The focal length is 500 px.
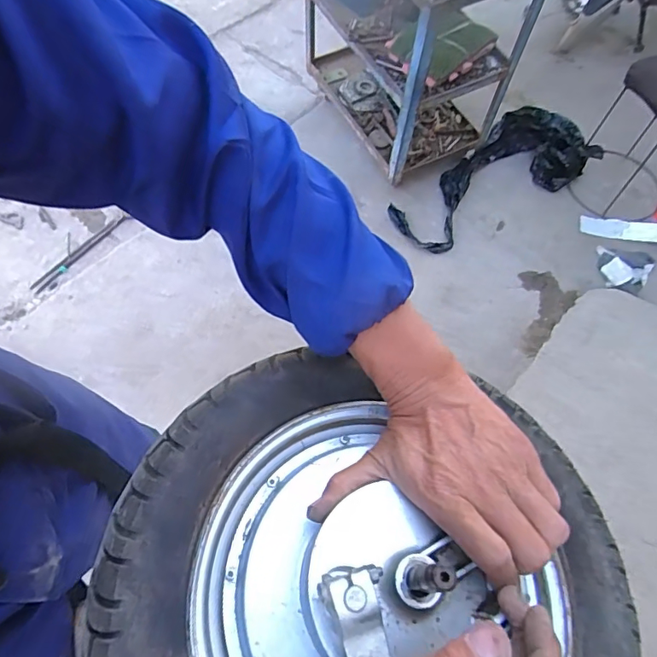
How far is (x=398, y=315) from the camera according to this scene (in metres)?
0.358

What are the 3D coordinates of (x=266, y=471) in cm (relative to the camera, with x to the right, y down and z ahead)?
(-4.8, 11.1, 38.9)

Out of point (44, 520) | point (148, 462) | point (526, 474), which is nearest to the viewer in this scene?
point (526, 474)

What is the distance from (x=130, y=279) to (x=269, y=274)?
4.836 feet

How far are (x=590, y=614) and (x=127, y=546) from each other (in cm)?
32.7

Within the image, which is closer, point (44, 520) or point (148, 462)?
point (148, 462)

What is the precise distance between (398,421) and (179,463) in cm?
15.9

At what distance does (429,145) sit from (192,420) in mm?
1724

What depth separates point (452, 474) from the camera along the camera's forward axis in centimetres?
31.7

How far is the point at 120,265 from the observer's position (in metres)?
1.721

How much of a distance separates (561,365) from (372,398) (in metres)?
1.302

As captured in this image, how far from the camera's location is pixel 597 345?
1.547m

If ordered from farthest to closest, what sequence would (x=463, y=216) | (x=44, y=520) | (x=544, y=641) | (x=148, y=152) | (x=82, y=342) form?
1. (x=463, y=216)
2. (x=82, y=342)
3. (x=44, y=520)
4. (x=148, y=152)
5. (x=544, y=641)

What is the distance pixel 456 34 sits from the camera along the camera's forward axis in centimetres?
164.7

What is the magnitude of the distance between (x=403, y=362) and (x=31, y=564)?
1.080 ft

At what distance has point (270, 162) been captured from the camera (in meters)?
0.328

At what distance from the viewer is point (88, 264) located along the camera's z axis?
1.740 metres

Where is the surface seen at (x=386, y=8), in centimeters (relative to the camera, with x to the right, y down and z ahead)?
(18.8, -103.0, 160.6)

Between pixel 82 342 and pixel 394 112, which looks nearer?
pixel 82 342

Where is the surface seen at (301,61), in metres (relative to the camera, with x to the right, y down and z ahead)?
(-0.112, -1.114, 2.080)

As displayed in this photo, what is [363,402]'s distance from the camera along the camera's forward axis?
0.413m

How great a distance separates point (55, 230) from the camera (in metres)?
1.782

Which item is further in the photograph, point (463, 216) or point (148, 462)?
point (463, 216)
